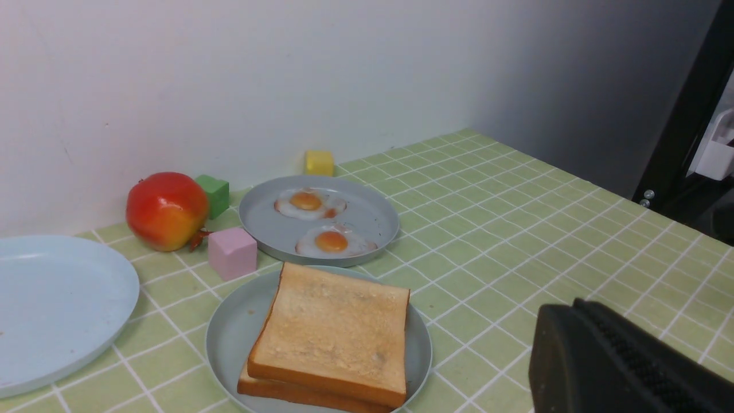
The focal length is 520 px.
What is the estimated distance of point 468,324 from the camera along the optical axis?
0.537 metres

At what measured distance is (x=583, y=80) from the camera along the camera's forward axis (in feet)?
4.226

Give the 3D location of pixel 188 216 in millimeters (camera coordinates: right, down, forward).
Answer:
(-183, 4, 523)

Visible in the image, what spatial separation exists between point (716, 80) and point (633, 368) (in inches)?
34.26

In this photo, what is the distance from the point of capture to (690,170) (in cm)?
90.5

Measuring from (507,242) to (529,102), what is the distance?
54.4 cm

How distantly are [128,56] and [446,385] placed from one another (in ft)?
1.421

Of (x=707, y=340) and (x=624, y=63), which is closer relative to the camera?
(x=707, y=340)

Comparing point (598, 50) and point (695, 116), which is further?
point (598, 50)

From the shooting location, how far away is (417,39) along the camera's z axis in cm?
79.3

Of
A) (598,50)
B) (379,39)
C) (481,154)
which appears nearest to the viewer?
(379,39)

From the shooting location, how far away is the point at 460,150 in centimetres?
100.8

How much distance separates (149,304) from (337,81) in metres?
0.388

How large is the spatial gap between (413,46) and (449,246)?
1.060 feet

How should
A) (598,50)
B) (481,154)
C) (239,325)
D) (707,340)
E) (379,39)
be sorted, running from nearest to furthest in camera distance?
(239,325), (707,340), (379,39), (481,154), (598,50)

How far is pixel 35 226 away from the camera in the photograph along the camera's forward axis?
52.2cm

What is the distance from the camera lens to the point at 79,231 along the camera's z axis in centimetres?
55.7

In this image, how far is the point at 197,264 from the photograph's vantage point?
0.550 meters

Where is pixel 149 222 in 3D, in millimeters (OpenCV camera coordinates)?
(-216, 9, 509)

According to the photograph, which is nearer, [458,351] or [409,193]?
[458,351]

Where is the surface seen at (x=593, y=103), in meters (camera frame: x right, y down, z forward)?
(0.600, -0.295, 1.399)

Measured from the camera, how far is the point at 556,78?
1176mm

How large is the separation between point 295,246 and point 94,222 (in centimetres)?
21.7
